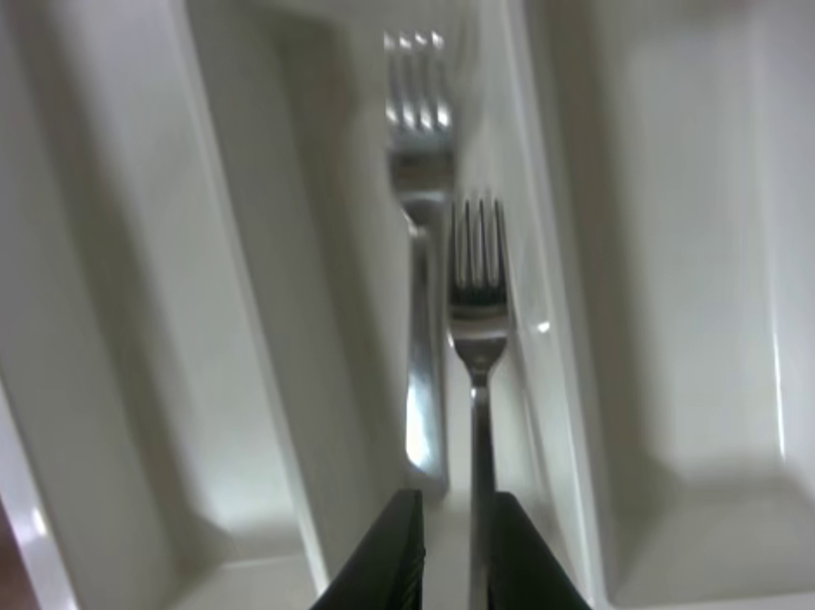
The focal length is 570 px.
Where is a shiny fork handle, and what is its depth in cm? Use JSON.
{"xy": [424, 445], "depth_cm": 24.5}
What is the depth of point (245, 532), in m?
0.260
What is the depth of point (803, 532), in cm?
22.1
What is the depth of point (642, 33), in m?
0.211
